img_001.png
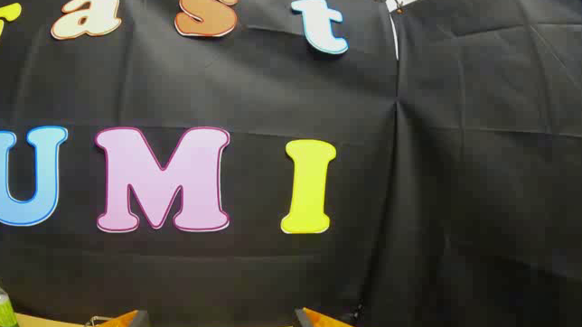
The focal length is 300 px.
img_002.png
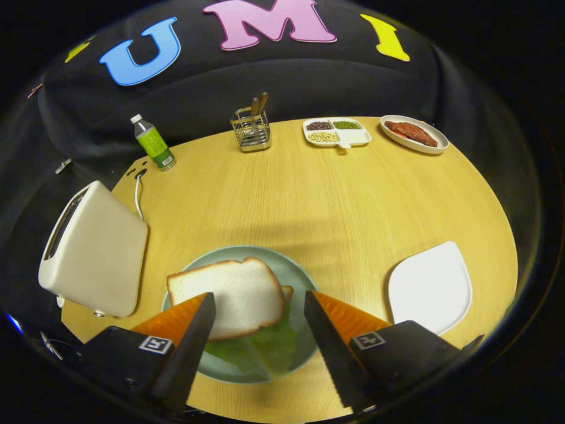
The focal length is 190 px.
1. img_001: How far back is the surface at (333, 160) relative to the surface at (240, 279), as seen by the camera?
The gap is 0.126m.
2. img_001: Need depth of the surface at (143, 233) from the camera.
Estimated at 0.687m.
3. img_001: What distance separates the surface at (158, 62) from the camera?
0.732m or so.
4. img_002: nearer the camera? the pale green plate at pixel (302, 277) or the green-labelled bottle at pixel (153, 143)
The pale green plate sits closer.
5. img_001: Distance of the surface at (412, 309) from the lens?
Maybe 0.795m.
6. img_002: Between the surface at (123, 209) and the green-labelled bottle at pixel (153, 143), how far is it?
I get 0.281m.
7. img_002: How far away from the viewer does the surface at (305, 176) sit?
0.363m or so.
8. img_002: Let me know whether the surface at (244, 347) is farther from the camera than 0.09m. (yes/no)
yes
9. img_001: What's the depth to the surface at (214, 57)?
The camera is 0.789m from the surface at (214, 57).
